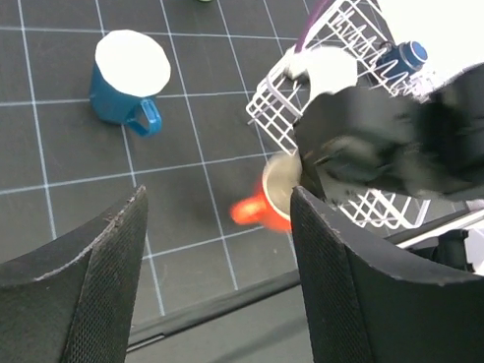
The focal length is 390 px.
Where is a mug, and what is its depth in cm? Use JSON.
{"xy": [267, 209], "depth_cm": 42.4}
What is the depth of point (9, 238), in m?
0.418
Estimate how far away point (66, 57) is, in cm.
51.8
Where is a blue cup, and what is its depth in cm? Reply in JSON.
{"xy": [131, 69], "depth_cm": 42.6}
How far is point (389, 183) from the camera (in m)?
0.301
